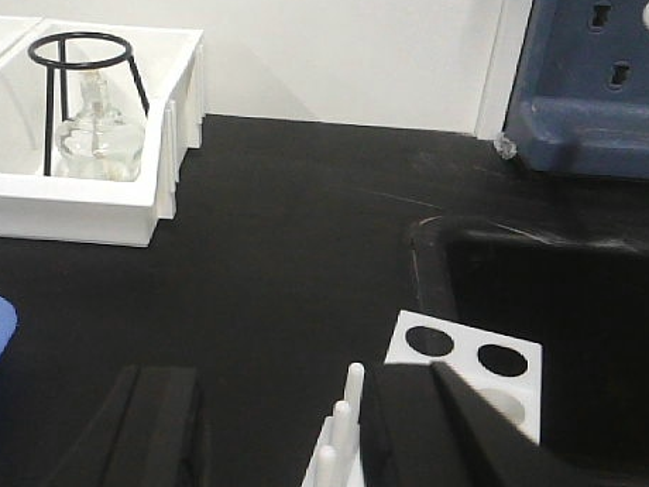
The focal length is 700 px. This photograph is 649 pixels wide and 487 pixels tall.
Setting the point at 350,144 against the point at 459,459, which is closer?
the point at 459,459

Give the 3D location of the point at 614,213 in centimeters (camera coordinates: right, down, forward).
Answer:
(25.8, -2.7, 64.6)

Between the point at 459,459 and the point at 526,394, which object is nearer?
the point at 459,459

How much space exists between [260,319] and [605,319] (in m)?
0.28

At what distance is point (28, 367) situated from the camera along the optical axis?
43.3 centimetres

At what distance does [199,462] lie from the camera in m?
0.10

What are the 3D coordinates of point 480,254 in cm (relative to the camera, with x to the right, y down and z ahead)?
(12.8, 0.9, 58.8)

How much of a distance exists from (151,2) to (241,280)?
0.35 m

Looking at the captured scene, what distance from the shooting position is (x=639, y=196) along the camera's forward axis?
67.3 cm

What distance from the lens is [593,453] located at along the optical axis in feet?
2.02

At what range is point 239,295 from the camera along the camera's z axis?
510 mm

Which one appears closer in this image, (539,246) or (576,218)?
(539,246)

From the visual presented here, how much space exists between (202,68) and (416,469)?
2.058 ft

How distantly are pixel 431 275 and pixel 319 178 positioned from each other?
169 mm

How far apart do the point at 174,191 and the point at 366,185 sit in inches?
7.35

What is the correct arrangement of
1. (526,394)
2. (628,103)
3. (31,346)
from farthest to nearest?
(628,103) > (31,346) > (526,394)

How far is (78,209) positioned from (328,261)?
196 millimetres

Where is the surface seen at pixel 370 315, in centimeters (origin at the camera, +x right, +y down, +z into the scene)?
(3.2, 5.2, 50.4)

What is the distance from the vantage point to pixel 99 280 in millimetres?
511

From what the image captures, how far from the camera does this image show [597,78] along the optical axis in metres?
0.71

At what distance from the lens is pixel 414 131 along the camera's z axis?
771 mm

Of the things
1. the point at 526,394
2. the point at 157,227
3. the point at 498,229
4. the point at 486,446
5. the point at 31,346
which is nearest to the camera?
the point at 486,446

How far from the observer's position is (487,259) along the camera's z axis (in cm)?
58.5
